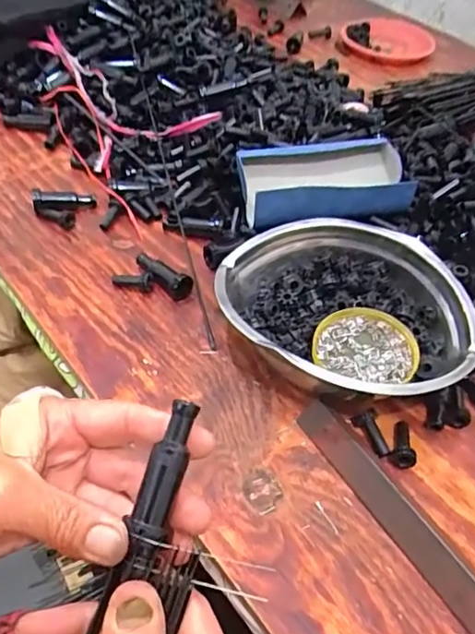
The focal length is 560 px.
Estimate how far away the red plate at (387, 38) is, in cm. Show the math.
Edge pixels: (340, 37), (436, 45)
True span ≈ 17.2 cm
Span in pixels = √((436 − 340)² + (45 − 37)²) = 96 px
Distance = focal length × true span ÷ span in pixels = 560 × 17.2 ÷ 96 = 100.3 cm
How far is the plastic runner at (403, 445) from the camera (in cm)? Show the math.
Edge pixels: (397, 422), (410, 468)
True span ≈ 3.7 cm
Span in pixels = √((410 − 397)² + (468 − 422)²) = 48 px
Distance = focal length × true span ÷ span in pixels = 560 × 3.7 ÷ 48 = 43.2 cm
